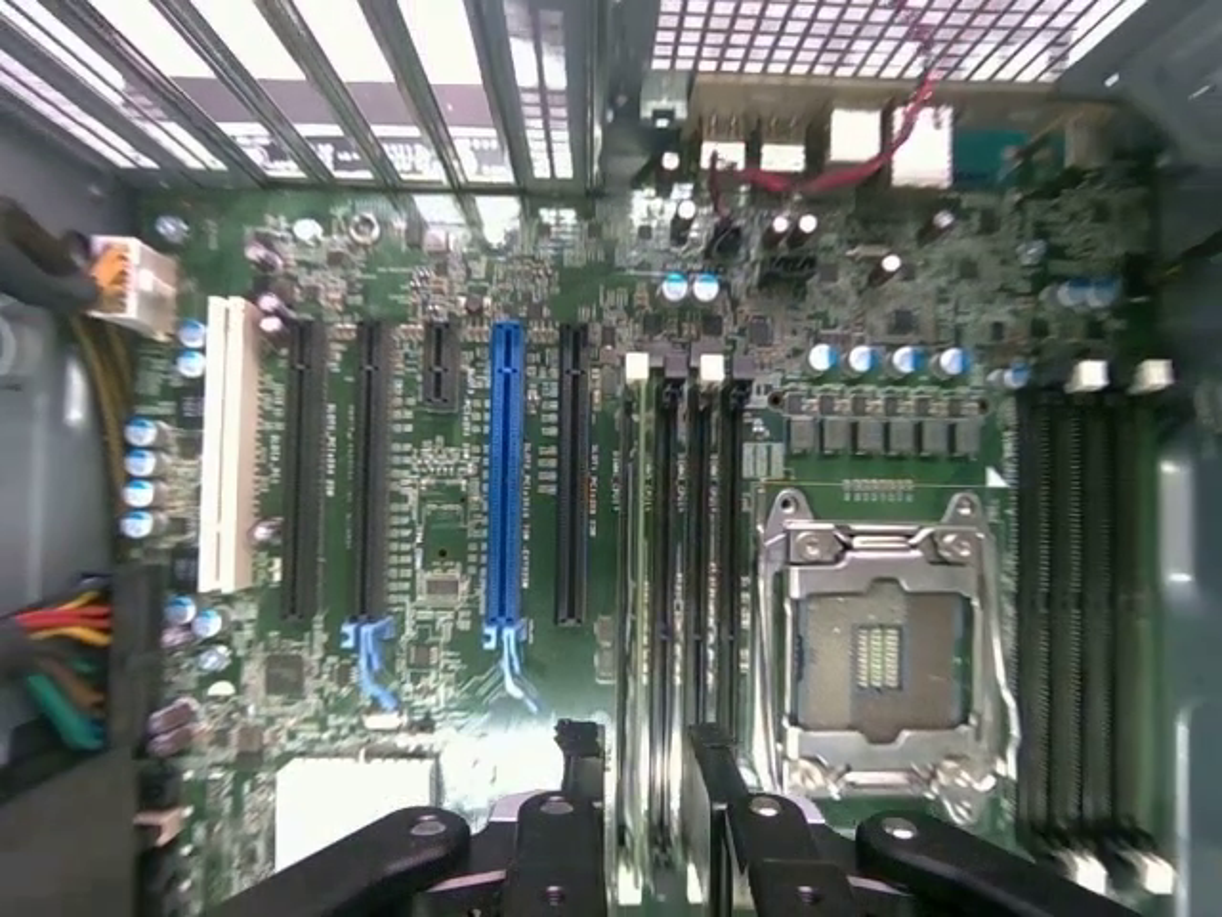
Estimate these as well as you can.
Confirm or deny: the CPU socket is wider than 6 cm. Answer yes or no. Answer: Yes.
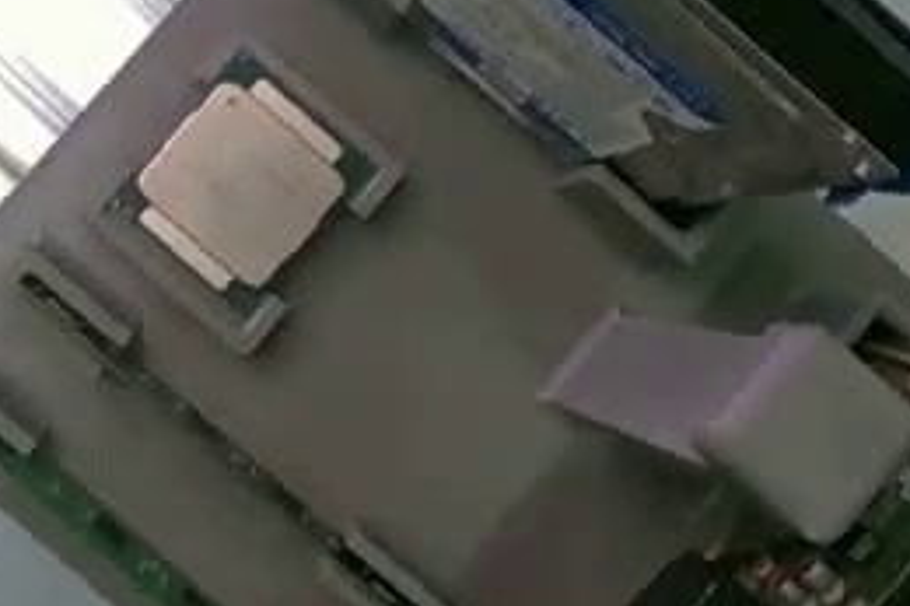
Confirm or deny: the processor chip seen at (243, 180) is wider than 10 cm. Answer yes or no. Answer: No.
